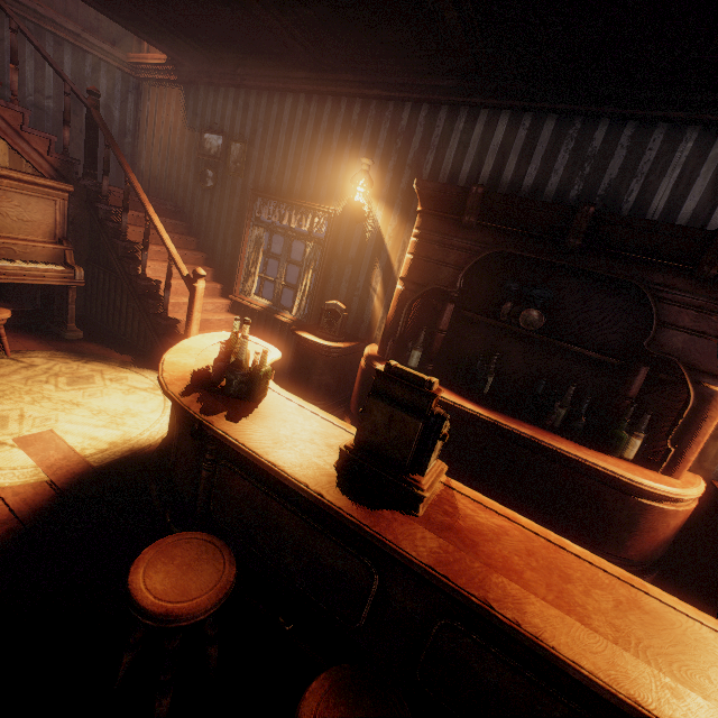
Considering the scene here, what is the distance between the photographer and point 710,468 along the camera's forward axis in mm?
3230

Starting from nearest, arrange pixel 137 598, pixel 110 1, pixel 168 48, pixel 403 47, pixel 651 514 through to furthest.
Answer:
pixel 137 598 < pixel 651 514 < pixel 403 47 < pixel 110 1 < pixel 168 48

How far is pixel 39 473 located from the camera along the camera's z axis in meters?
2.53

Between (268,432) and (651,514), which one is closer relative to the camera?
(268,432)

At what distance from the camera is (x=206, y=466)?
6.88 ft

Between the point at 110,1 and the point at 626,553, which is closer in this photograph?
the point at 626,553

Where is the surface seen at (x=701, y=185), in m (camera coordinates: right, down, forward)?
(2.88, -1.46, 3.02)

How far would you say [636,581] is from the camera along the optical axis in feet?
5.45

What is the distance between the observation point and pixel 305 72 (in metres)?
4.55

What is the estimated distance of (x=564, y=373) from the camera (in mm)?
3633

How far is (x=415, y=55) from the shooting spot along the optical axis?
3504mm

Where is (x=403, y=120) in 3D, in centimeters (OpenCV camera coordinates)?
(51, -275, 414)

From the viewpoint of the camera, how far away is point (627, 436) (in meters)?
3.07

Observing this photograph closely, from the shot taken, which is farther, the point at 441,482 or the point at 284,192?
the point at 284,192

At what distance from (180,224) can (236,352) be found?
184 inches

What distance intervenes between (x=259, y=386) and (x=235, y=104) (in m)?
5.07

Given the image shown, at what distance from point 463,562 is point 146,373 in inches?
164

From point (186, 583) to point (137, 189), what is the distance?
16.0 feet

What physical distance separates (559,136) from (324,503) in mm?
3930

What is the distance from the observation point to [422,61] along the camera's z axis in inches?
140

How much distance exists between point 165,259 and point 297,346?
2763mm

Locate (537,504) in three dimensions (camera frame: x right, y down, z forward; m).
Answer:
(1.58, 1.29, 3.18)

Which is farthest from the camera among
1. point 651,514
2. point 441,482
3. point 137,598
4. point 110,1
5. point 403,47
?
point 110,1
